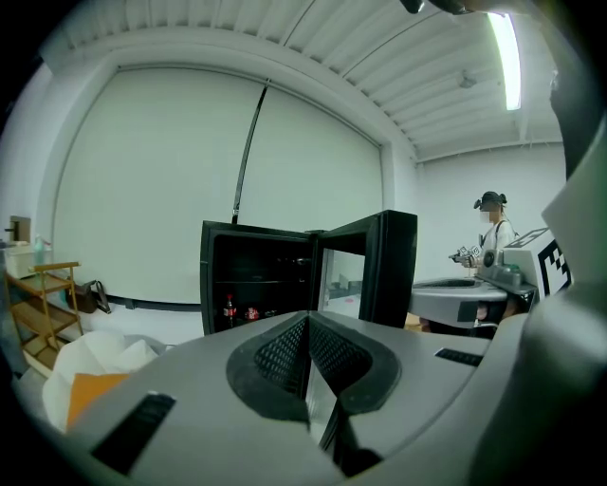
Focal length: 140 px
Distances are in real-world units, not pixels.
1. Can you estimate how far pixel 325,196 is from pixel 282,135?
~70cm.
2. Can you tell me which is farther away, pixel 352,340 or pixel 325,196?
Pixel 325,196.
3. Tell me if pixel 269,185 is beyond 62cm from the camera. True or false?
True.
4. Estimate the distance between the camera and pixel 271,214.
~112cm.
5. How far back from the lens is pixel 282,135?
~109cm.
